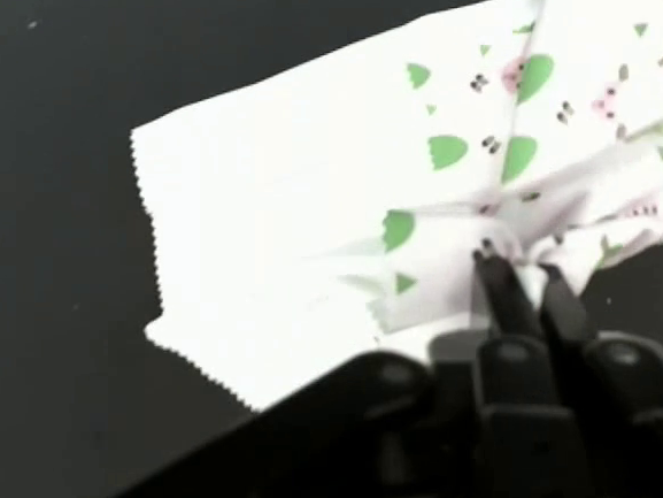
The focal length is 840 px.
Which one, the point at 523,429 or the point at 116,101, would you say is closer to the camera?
the point at 523,429

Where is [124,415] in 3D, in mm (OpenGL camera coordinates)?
(-74, -60, -311)

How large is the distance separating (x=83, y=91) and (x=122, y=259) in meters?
0.058

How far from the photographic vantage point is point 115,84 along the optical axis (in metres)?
0.270

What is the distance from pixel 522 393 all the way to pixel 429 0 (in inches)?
6.98

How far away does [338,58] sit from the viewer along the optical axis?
0.267 m

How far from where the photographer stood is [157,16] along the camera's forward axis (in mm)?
263

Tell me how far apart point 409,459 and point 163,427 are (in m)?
0.208

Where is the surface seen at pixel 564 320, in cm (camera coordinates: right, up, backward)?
(3.9, -1.2, -14.1)

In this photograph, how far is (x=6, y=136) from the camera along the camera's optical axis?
275 millimetres

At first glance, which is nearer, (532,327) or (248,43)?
(532,327)

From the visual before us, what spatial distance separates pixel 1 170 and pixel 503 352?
0.676 feet

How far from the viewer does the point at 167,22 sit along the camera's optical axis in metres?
0.264

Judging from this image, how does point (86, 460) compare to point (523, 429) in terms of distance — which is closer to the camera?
point (523, 429)

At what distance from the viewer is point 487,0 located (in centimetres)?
26.4

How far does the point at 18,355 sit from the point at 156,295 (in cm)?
5.4

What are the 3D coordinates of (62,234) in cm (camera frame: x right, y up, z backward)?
(-9.0, 0.5, -28.7)

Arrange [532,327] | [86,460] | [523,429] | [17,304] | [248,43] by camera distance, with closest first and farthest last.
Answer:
1. [523,429]
2. [532,327]
3. [248,43]
4. [17,304]
5. [86,460]

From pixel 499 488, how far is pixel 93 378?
0.239 meters

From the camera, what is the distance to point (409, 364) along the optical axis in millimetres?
122

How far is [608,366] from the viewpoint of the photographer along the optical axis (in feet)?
0.404

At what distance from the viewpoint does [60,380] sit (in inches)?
12.02

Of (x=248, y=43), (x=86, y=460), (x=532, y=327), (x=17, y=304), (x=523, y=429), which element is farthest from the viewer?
(x=86, y=460)
